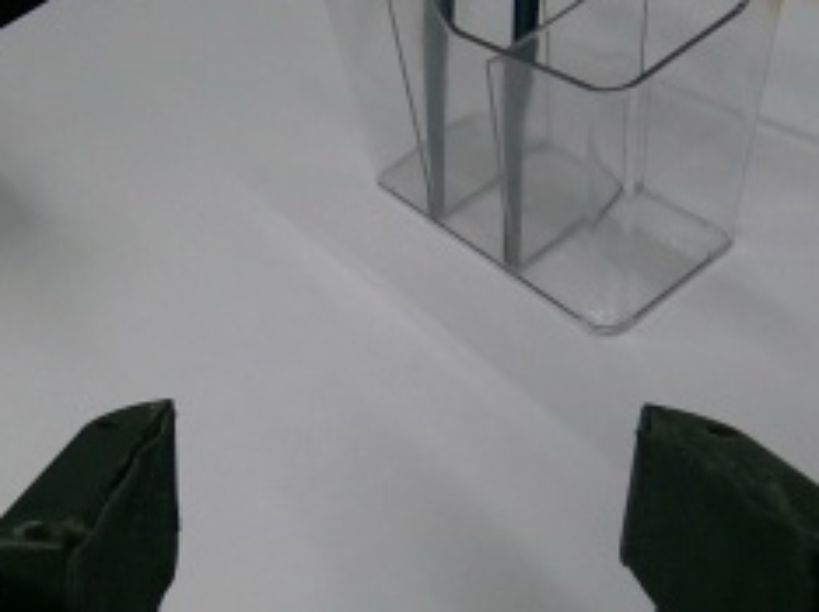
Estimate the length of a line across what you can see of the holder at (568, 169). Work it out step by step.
True span ≈ 12.4 cm
Opposite edges: (379, 155), (747, 155)
Apparent span = 747 - 379 = 368 px
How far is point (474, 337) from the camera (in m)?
0.251
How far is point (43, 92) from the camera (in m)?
0.446
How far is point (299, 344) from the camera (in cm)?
27.0
